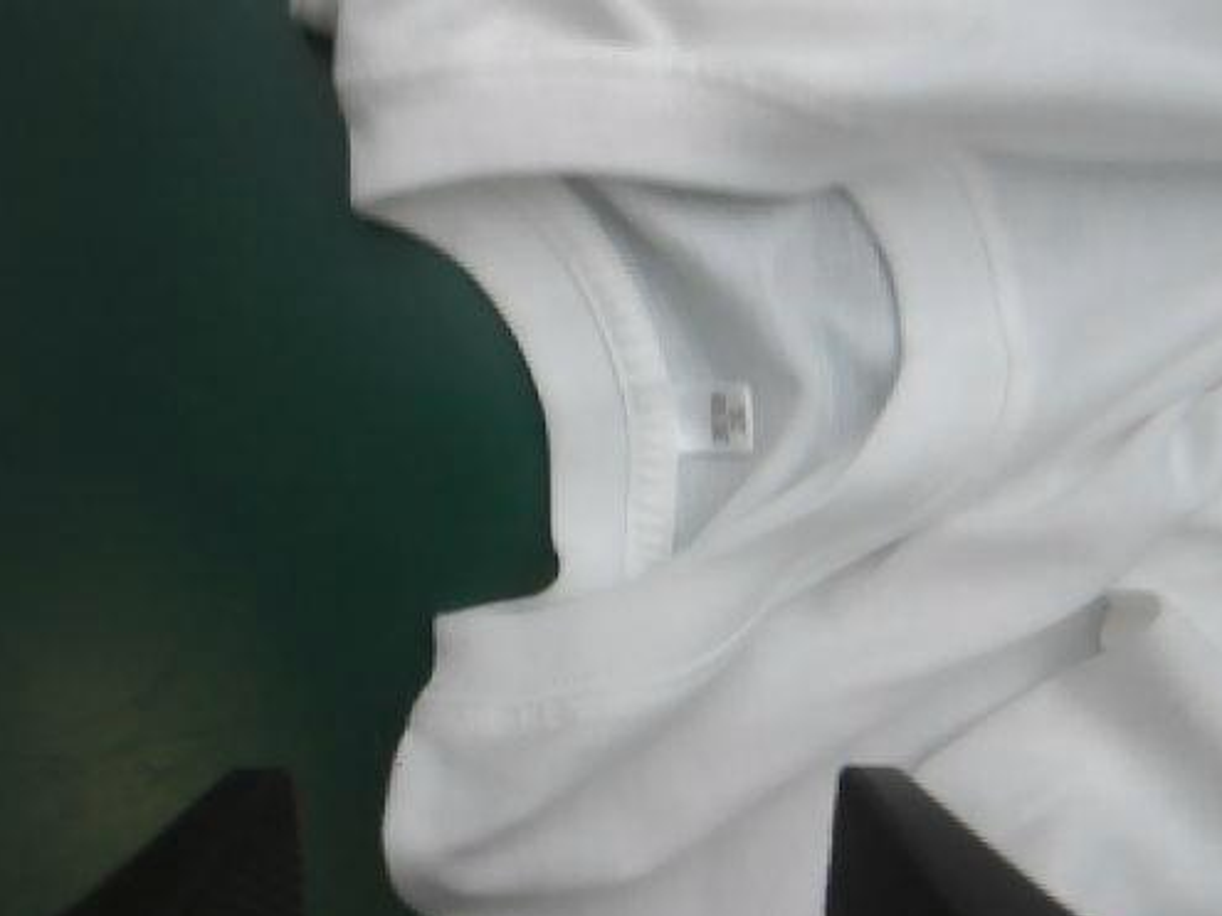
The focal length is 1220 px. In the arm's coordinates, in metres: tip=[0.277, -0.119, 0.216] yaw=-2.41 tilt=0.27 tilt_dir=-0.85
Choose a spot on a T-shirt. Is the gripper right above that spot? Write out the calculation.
T-shirt: pixel (931, 319)
Where the gripper would land: (568, 631)
Error right in the picture ≈ 0.075 m
Error up in the picture ≈ 0.059 m
Picture right, in the arm's axes = (cos(yaw), sin(yaw)) = (cos(-2.41), sin(-2.41)) = (-0.744, -0.668)
Picture up, in the arm's axes = (-sin(yaw), cos(yaw)) = (0.668, -0.744)
Move = error right × picture right + error up × picture up = 0.075 × (-0.744, -0.668) + 0.059 × (0.668, -0.744) = (-0.016, -0.094) m
New position = tip + move = (0.277, -0.119) + (-0.016, -0.094) = (0.261, -0.213) m
Distance to move = √((-0.016)² + (-0.094)²) = 0.095 m
Lined up (within 0.02 m)? 0.095 ≥ 0.02, so no
